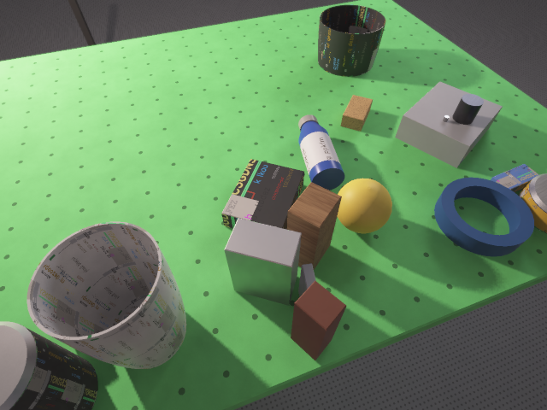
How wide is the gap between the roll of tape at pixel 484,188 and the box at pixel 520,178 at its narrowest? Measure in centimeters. 0.5 cm
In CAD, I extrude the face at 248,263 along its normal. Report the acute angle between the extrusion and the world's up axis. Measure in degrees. 90°
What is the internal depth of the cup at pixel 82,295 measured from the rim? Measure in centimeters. 12.8 cm
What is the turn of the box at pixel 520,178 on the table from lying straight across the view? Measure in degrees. 25°
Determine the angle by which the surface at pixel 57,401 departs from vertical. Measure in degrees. 0°
